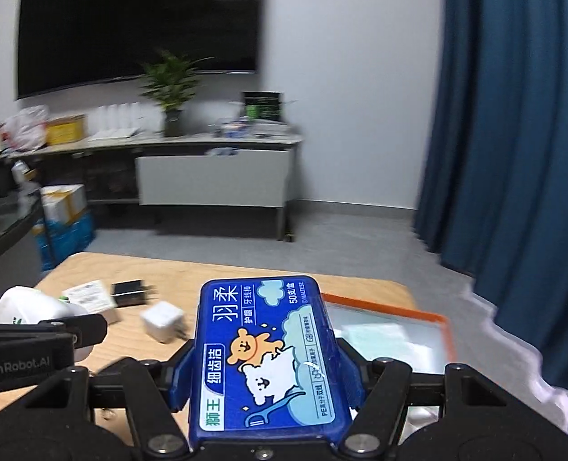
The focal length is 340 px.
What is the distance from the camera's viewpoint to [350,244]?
1542 millimetres

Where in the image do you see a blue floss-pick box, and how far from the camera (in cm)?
(267, 355), 11.2 cm

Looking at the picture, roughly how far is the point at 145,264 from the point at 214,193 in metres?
0.845

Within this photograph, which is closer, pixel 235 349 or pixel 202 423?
pixel 202 423

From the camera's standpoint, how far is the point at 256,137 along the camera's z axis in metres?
1.387

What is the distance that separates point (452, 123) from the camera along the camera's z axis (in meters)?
1.318

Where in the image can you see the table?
[154,272]

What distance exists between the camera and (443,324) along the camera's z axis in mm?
346

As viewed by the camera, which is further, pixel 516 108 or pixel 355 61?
pixel 355 61

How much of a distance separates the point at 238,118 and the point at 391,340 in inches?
58.14

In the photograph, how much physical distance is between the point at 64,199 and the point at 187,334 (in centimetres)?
114.0

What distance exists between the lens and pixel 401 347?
0.321 meters

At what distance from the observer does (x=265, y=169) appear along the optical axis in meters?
1.288

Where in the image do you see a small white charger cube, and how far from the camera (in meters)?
(163,324), 0.343 meters

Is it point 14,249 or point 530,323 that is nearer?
point 14,249

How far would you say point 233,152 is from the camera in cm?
126.6

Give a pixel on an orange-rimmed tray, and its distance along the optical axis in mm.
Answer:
(420,315), 360 mm

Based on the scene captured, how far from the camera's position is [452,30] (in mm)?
1240

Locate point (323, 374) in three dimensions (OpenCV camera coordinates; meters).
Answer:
(0.014, 0.048, 0.105)

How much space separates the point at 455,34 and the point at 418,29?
0.746ft

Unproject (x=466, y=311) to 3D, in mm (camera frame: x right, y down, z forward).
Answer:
(691, 283, 1099)
